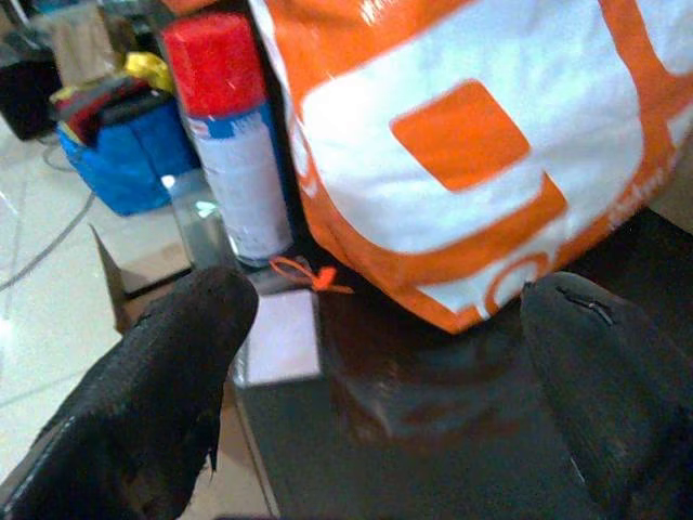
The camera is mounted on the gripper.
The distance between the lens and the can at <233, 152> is 31cm.
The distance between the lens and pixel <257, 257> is 39cm.
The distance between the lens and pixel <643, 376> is 6cm.
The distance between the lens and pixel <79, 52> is 129cm.
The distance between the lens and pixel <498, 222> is 27cm.
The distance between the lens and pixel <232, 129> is 30cm.
